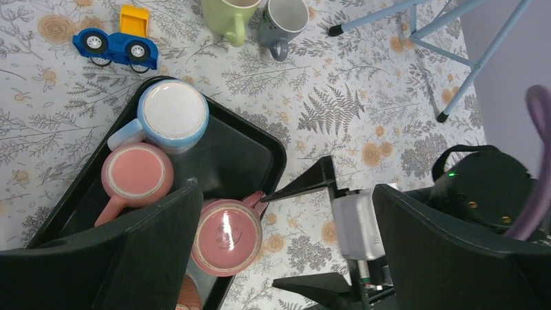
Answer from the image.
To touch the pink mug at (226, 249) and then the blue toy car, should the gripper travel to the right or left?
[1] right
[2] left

2

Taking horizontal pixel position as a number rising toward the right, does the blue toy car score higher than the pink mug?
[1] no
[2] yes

1

